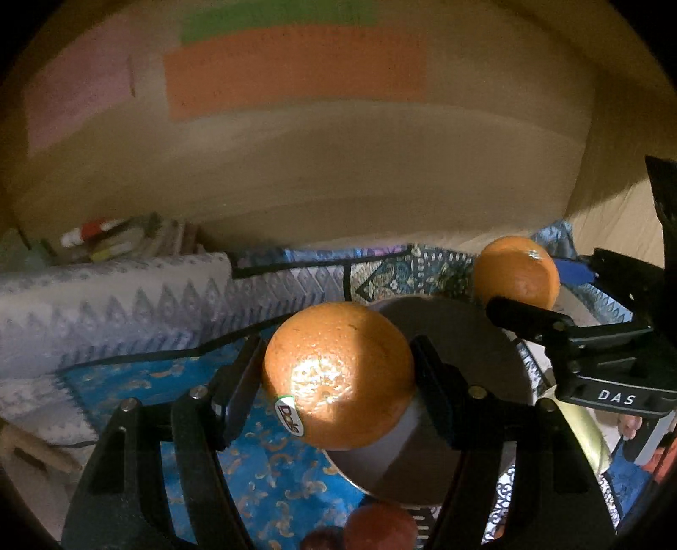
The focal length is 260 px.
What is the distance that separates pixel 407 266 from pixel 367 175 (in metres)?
0.12

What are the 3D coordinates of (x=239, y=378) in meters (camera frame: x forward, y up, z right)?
(0.078, -0.036, -0.033)

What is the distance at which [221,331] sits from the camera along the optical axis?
0.558 feet

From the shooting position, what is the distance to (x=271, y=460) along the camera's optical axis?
15.3 cm

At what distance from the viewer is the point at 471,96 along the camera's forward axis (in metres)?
0.18

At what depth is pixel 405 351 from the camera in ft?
0.31

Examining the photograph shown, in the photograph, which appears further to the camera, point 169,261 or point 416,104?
point 416,104

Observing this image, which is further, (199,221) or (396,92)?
(199,221)

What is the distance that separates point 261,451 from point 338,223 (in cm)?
21.1

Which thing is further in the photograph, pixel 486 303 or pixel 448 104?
pixel 448 104

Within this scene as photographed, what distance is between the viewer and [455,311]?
242 millimetres

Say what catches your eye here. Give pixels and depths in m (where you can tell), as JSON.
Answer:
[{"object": "patterned blue cloth", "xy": [138, 376], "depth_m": 0.124}, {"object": "Dole sticker", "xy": [289, 416], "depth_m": 0.083}, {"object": "dark round plate", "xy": [465, 368]}, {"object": "banana", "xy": [585, 435]}, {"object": "red fruit", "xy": [381, 526]}]

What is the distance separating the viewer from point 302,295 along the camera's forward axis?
24.7 centimetres

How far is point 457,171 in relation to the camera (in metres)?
0.23

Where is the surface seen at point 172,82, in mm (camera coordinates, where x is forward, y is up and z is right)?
(122, 141, -122)

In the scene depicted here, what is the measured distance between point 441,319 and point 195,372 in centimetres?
22.2

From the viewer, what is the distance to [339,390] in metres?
0.08

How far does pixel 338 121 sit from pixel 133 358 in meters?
0.22
